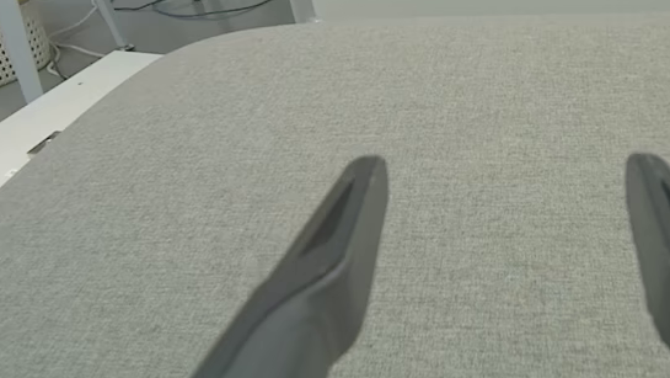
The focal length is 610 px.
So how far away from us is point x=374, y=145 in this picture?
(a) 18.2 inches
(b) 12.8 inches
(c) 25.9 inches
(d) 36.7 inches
b
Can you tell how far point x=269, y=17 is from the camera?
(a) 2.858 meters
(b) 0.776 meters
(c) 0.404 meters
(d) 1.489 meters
d
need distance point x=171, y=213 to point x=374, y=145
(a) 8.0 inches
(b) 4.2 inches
b
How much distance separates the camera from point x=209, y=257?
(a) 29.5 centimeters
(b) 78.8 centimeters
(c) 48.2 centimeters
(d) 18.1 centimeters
a
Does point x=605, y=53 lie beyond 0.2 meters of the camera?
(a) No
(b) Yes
b
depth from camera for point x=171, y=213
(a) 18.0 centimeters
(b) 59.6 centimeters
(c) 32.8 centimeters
c
